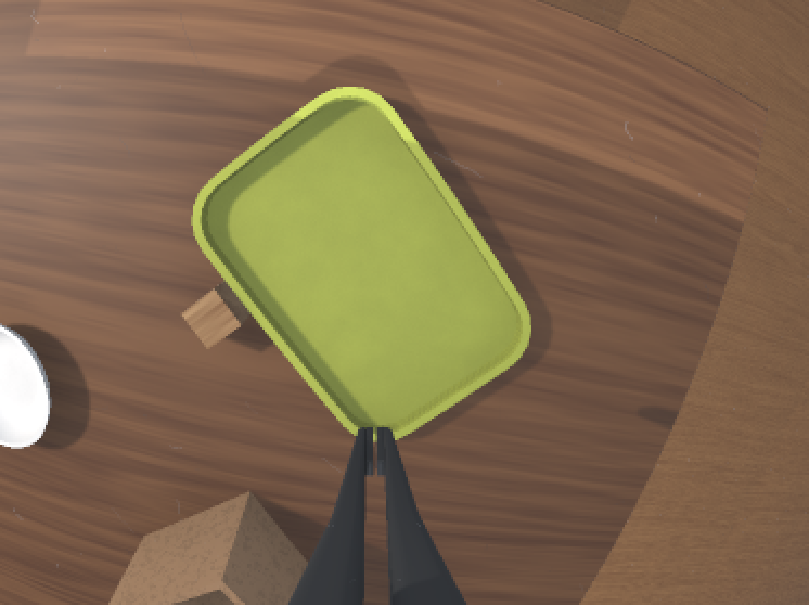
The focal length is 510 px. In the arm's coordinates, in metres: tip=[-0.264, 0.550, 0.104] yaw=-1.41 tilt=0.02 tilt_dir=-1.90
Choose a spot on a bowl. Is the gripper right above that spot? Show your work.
Bowl: at (1, 384)
Going straight down, the gripper lands at: (370, 318)
Error right in the image: about -0.236 m
Error up in the image: about -0.041 m
Image right, in the arm's axes = (cos(yaw), sin(yaw)) = (cos(-1.41), sin(-1.41)) = (0.160, -0.987)
Image up, in the arm's axes = (-sin(yaw), cos(yaw)) = (0.987, 0.160)
Move = error right * image right + error up * image up = -0.236 * (0.160, -0.987) + (-0.041) * (0.987, 0.160) = (-0.078, 0.226) m
Goal = tip + move = (-0.264, 0.550) + (-0.078, 0.226) = (-0.342, 0.776) m
Length of the move = sqrt((-0.078)^2 + 0.226^2) = 0.239 m
Lined up (within 0.02 m)? 0.239 >= 0.02, so no
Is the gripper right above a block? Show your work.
Block: at (215, 315)
Going straight down, the gripper lands at: (370, 318)
Error right in the image: about -0.074 m
Error up in the image: about 0.007 m
Image right, in the arm's axes = (cos(yaw), sin(yaw)) = (cos(-1.41), sin(-1.41)) = (0.160, -0.987)
Image up, in the arm's axes = (-sin(yaw), cos(yaw)) = (0.987, 0.160)
Move = error right * image right + error up * image up = -0.074 * (0.160, -0.987) + 0.007 * (0.987, 0.160) = (-0.005, 0.074) m
Goal = tip + move = (-0.264, 0.550) + (-0.005, 0.074) = (-0.269, 0.624) m
Length of the move = sqrt((-0.005)^2 + 0.074^2) = 0.074 m
Lined up (within 0.02 m)? 0.074 >= 0.02, so no
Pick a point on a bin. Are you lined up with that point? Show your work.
Bin: at (207, 562)
Going straight down, the gripper lands at: (370, 318)
Error right in the image: about -0.087 m
Error up in the image: about -0.116 m
Image right, in the arm's axes = (cos(yaw), sin(yaw)) = (cos(-1.41), sin(-1.41)) = (0.160, -0.987)
Image up, in the arm's axes = (-sin(yaw), cos(yaw)) = (0.987, 0.160)
Move = error right * image right + error up * image up = -0.087 * (0.160, -0.987) + (-0.116) * (0.987, 0.160) = (-0.128, 0.067) m
Goal = tip + move = (-0.264, 0.550) + (-0.128, 0.067) = (-0.392, 0.617) m
Length of the move = sqrt((-0.128)^2 + 0.067^2) = 0.144 m
Lined up (within 0.02 m)? 0.144 >= 0.02, so no
